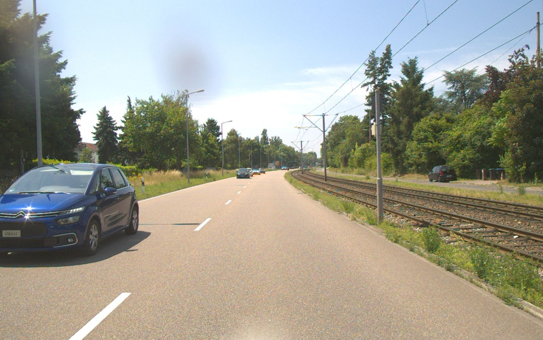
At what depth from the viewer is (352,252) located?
28.9 feet

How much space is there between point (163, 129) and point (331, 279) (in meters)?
59.1

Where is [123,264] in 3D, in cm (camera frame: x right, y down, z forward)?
(-236, 143, 767)

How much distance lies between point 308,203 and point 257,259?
13.5 m

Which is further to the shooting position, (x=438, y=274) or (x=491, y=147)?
(x=491, y=147)

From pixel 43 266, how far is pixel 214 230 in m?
4.67

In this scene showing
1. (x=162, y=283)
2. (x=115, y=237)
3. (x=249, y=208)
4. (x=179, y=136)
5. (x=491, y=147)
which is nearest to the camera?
(x=162, y=283)

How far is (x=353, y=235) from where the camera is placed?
10941 mm

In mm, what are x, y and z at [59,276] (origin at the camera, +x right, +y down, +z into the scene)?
(-3042, 1457, 6894)

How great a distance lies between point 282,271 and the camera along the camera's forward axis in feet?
23.4

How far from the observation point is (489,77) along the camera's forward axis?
158 ft

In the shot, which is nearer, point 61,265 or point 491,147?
point 61,265

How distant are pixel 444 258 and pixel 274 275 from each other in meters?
2.76

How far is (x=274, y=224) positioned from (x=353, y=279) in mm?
6530

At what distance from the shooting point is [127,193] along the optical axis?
10.6 metres

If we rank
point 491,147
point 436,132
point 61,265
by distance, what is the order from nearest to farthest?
point 61,265
point 491,147
point 436,132

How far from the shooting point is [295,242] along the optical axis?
9.97 m

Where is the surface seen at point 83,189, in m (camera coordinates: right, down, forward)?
(-3.72, 0.37, 9.49)

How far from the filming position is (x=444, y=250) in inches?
304

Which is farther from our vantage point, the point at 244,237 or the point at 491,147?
the point at 491,147

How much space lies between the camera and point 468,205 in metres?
18.1

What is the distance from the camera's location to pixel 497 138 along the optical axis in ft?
119

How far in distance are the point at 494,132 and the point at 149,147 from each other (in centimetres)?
4735
